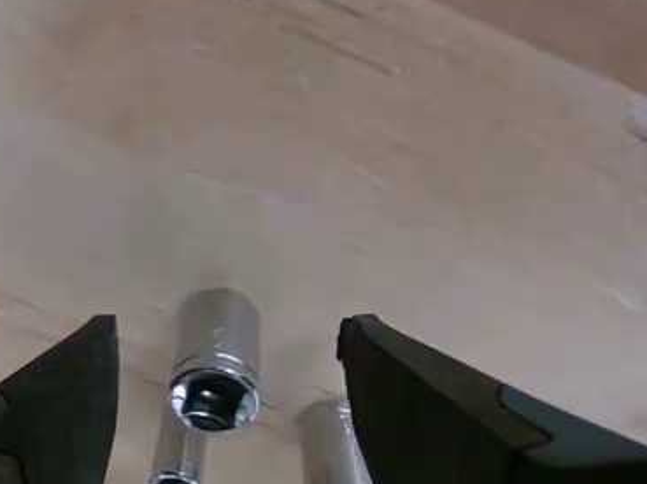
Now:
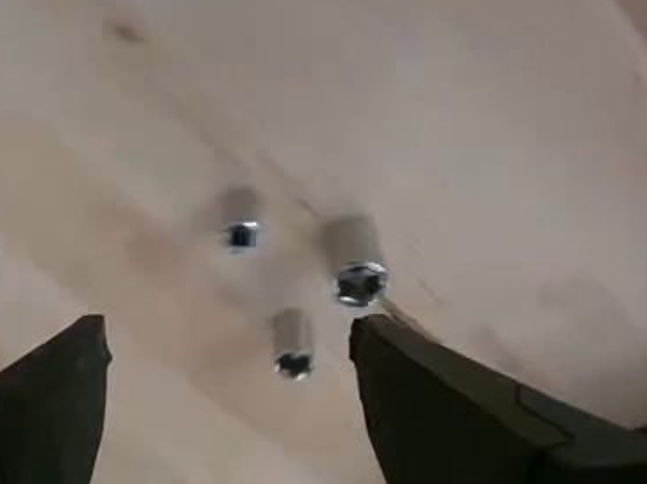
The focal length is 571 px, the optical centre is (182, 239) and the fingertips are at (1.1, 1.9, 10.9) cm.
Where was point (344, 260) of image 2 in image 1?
[323, 469]
